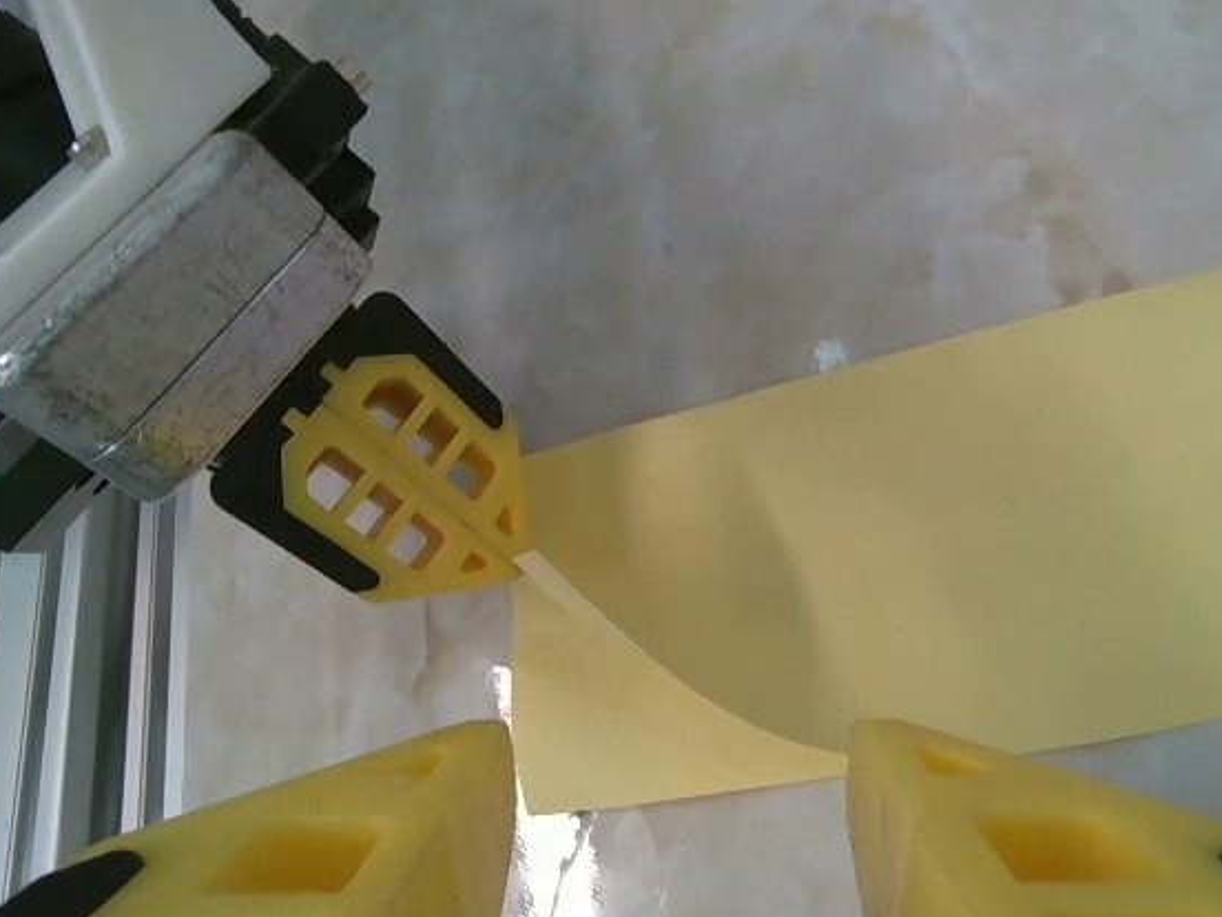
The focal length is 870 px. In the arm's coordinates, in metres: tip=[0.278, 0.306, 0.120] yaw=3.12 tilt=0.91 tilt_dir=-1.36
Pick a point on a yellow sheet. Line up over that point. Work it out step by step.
Yellow sheet: at (1083, 523)
Where the gripper would land: (824, 797)
Error right in the picture: about 0.062 m
Error up in the picture: about 0.055 m
Picture right, in the arm's axes = (cos(yaw), sin(yaw)) = (cos(3.12), sin(3.12)) = (-1.000, 0.022)
Picture up, in the arm's axes = (-sin(yaw), cos(yaw)) = (-0.022, -1.000)
Move = error right * picture right + error up * picture up = 0.062 * (-1.000, 0.022) + 0.055 * (-0.022, -1.000) = (-0.063, -0.054) m
Goal = tip + move = (0.278, 0.306) + (-0.063, -0.054) = (0.215, 0.252) m
Distance to move = sqrt((-0.063)^2 + (-0.054)^2) = 0.083 m
Lined up before moving (within 0.02 m)? 0.083 >= 0.02, so no
